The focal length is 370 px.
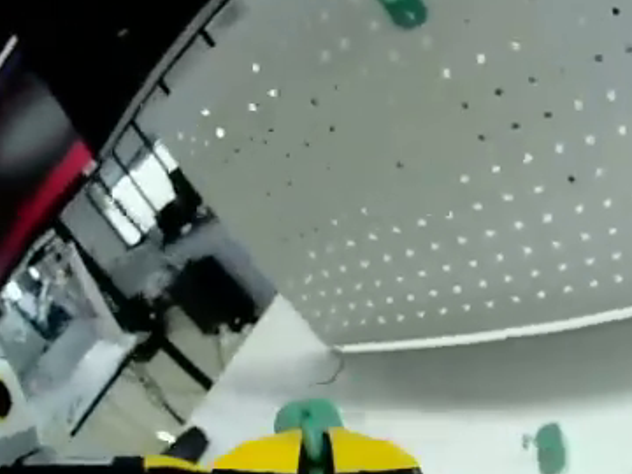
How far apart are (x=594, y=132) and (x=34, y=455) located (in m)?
0.424

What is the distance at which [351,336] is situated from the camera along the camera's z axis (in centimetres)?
44.6

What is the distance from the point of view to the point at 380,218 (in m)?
0.321

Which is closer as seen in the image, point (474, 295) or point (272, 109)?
point (272, 109)

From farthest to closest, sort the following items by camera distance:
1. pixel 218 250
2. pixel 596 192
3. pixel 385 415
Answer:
1. pixel 218 250
2. pixel 385 415
3. pixel 596 192

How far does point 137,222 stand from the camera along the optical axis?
191.68 inches

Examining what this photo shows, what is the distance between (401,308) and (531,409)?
17.2 cm

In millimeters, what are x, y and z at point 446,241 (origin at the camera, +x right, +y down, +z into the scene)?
(111, 3, 303)

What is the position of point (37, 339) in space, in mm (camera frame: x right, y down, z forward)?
(-3515, 1240, 3601)

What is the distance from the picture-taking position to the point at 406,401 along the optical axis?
346 mm

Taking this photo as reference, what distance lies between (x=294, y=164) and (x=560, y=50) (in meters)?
0.235

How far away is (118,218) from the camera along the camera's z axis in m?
4.929

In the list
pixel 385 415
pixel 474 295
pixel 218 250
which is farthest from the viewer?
pixel 218 250

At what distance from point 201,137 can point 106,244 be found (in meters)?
5.545

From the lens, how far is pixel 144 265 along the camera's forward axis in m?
4.550

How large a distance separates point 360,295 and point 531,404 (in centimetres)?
20.9

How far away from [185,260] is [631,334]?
9.734 ft

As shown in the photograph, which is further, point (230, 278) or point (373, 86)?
point (230, 278)

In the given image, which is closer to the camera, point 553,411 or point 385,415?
point 553,411

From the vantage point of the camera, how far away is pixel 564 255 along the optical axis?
0.254 meters

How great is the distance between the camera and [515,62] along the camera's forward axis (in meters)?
0.194

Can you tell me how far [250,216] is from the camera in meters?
0.395

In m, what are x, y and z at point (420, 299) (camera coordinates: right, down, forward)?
(0.104, 0.062, 0.358)
